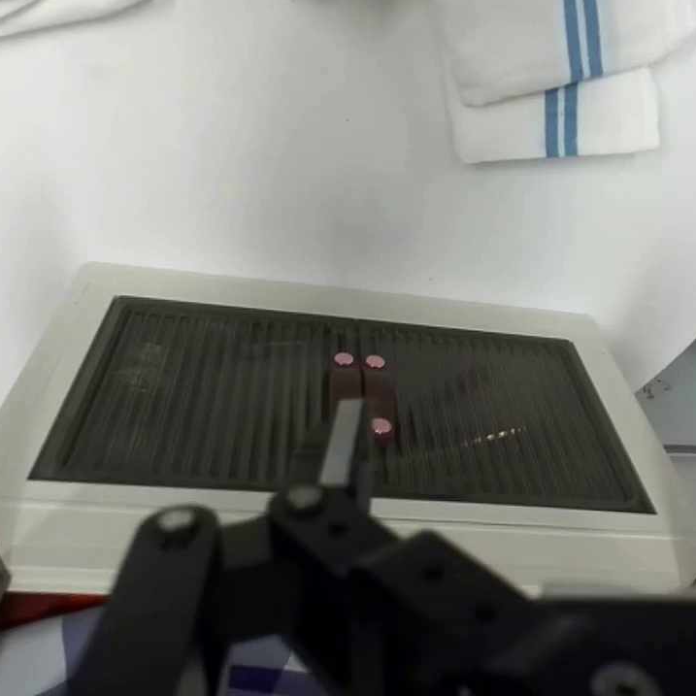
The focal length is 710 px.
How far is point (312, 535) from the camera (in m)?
0.106
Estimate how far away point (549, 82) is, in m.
0.508
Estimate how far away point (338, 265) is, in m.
0.622
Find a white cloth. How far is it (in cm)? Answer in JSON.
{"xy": [526, 44], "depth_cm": 49.2}
